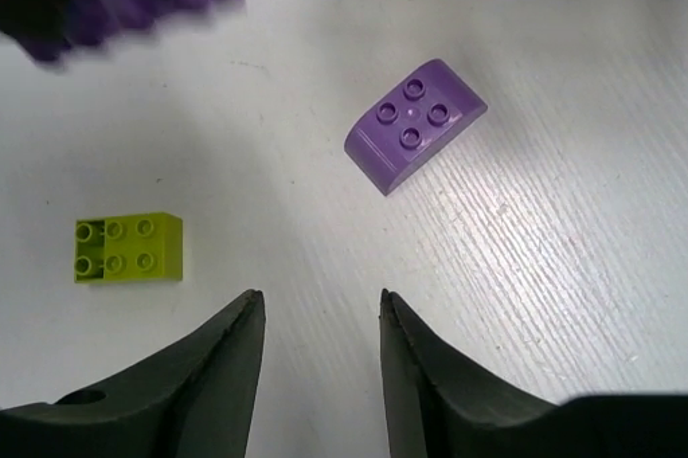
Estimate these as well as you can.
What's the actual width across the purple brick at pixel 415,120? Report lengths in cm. 3 centimeters
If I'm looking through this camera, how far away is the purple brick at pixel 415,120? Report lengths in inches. 9 inches
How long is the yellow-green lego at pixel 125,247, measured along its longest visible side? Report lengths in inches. 2 inches
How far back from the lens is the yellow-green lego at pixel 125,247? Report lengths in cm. 25 centimeters
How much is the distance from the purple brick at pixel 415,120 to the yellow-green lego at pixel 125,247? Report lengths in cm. 15 centimeters
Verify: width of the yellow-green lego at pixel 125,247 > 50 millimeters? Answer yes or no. No
